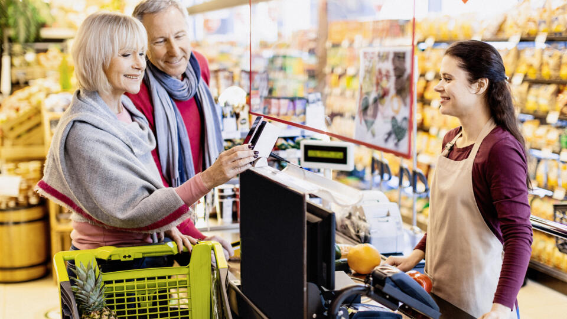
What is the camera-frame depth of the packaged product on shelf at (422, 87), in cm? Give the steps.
Opposite edges: (422, 76), (419, 98)
True size across the view ≈ 25.2 cm
Apparent size = √((422 − 419)² + (98 − 76)²) = 22 px
Focal length ≈ 570 px
Depth = focal length × true size ÷ apparent size = 570 × 25.2 ÷ 22 = 652.9 cm
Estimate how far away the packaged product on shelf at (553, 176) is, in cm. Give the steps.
Opposite edges: (553, 160), (552, 189)
True size across the view ≈ 24.7 cm
Apparent size = √((553 − 552)² + (189 − 160)²) = 29 px
Depth = focal length × true size ÷ apparent size = 570 × 24.7 ÷ 29 = 485.5 cm
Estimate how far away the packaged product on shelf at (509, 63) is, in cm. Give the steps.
Opposite edges: (503, 49), (512, 77)
True size across the view ≈ 26.4 cm
Apparent size = √((512 − 503)² + (77 − 49)²) = 29 px
Depth = focal length × true size ÷ apparent size = 570 × 26.4 ÷ 29 = 518.9 cm
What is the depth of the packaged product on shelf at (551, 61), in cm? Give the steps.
Opposite edges: (552, 48), (548, 79)
True size across the view ≈ 26.6 cm
Apparent size = √((552 − 548)² + (79 − 48)²) = 31 px
Depth = focal length × true size ÷ apparent size = 570 × 26.6 ÷ 31 = 489.1 cm
